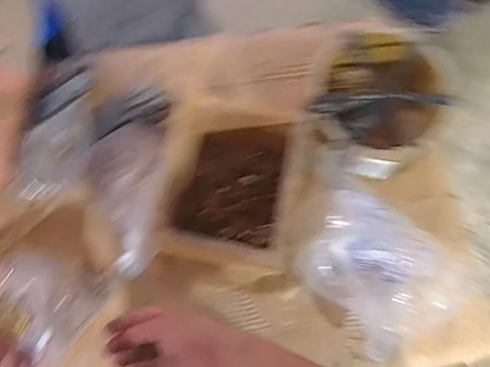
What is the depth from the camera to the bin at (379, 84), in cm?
75.6
